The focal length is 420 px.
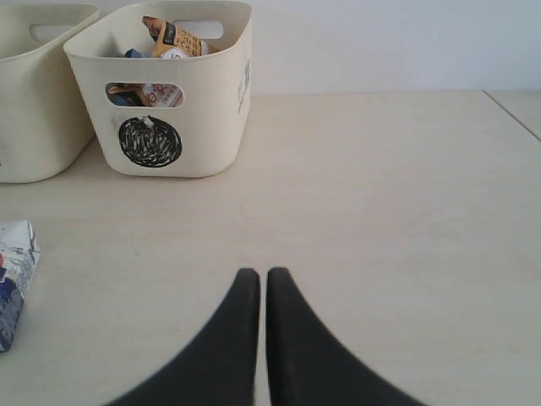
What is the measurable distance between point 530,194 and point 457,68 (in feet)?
0.932

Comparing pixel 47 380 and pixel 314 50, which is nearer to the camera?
pixel 47 380

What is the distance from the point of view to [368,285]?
1.125 feet

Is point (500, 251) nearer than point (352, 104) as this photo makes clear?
Yes

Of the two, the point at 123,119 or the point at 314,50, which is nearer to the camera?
the point at 123,119

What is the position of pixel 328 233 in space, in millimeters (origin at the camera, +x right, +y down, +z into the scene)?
(56, 46, 395)

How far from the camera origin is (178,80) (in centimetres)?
39.5

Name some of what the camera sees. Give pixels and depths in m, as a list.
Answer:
- orange-black bag [176,39]: 0.467 m
- circle bin [161,90]: 0.432 m

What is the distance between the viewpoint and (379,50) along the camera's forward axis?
63.0cm

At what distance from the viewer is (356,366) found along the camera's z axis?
0.071 meters

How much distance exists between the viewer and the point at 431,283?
344mm

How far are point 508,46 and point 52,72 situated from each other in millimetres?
620

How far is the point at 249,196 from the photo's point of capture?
44.7 centimetres

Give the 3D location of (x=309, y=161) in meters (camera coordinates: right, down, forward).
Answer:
(0.049, -0.030, 0.504)

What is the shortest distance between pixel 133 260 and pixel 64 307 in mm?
64

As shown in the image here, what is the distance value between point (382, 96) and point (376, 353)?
1.506 ft

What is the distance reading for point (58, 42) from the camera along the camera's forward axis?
0.443 meters

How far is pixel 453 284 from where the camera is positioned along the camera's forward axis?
34.2cm
